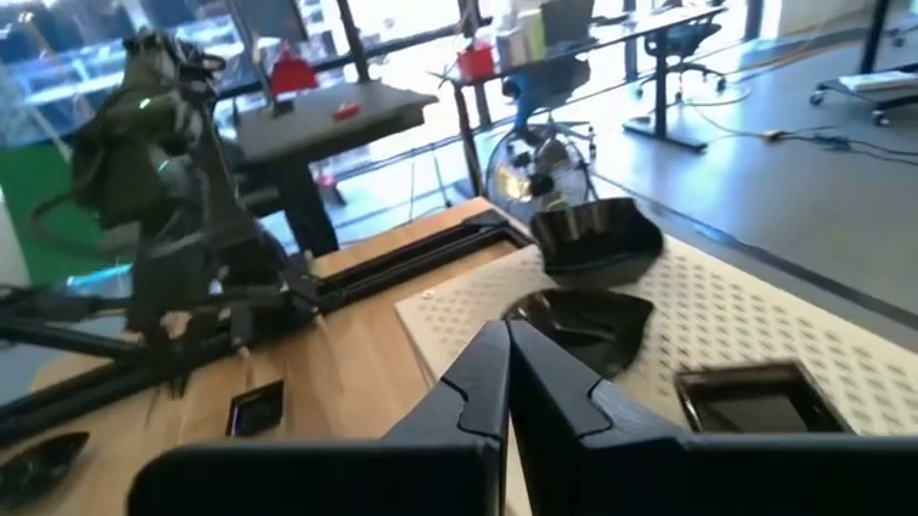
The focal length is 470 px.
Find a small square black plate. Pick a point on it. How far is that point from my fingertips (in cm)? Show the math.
Where the fingertips would meet: at (512, 336), depth ~ 10.9 cm
Small square black plate: at (256, 407), depth ~ 52.3 cm
Ahead = object depth - fingertip depth = 52.3 - 10.9 = 41.4 cm
Right of the fingertips ~ -25.1 cm
Down from the fingertips ~ 15.2 cm
Distance = sqrt(ahead**2 + right**2 + down**2) = sqrt(41.4**2 + (-25.1)**2 + 15.2**2) = 50.7 cm
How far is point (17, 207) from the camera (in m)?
2.759
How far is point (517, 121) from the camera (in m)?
2.899
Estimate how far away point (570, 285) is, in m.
0.323
